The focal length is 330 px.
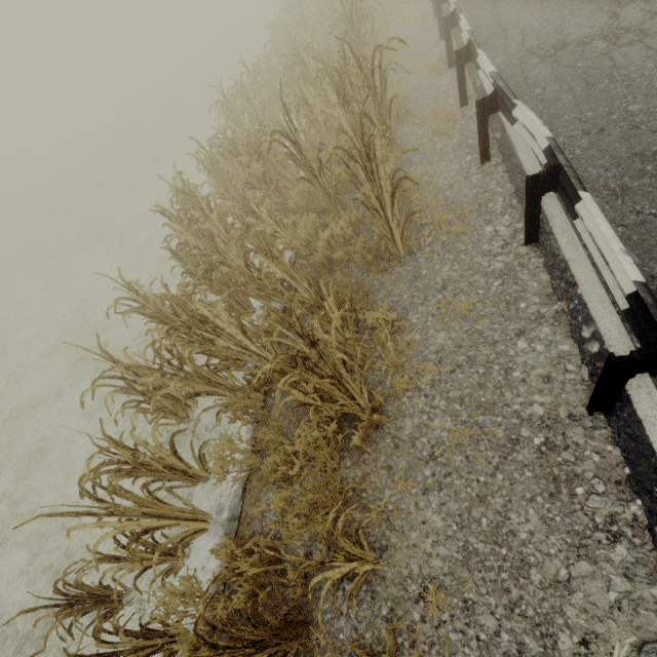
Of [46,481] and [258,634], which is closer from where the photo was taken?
[258,634]

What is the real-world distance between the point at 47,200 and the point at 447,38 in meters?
29.1

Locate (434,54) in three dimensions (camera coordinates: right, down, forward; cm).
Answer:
(263, -676, 812)

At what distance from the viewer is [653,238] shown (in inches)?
121

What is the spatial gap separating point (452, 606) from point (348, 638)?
831 millimetres

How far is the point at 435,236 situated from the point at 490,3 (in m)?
7.86

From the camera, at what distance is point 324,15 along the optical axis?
11.0 meters

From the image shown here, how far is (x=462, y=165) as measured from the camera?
5176mm

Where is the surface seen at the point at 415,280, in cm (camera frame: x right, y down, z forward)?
(112, -62, 424)

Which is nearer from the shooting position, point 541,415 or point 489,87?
point 541,415

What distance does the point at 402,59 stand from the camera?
29.1ft

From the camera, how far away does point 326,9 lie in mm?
10977

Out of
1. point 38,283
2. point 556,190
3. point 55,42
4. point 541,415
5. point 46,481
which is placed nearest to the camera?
point 541,415

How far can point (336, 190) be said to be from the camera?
5.45m

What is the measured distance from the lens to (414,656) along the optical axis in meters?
2.24

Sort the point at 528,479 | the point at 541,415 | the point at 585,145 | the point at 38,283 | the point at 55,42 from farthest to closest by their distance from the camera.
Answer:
the point at 55,42 > the point at 38,283 > the point at 585,145 > the point at 541,415 > the point at 528,479

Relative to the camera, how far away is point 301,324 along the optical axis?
7.88ft

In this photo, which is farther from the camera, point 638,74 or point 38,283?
point 38,283

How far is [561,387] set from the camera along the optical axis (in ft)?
9.32

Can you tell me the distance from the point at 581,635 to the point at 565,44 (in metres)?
7.91

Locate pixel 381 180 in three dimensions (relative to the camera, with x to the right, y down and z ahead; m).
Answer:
(0.60, -1.68, 3.71)
